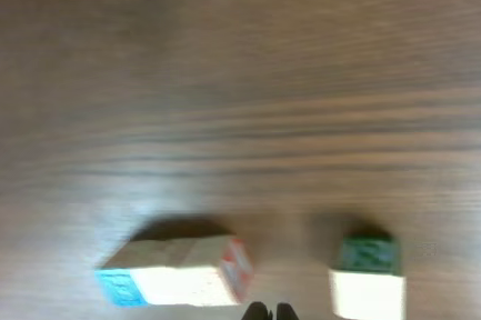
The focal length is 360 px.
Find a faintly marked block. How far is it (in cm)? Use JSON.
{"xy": [367, 279], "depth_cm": 17.1}
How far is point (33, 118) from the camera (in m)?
0.224
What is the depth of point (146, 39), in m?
0.178
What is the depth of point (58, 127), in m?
0.222
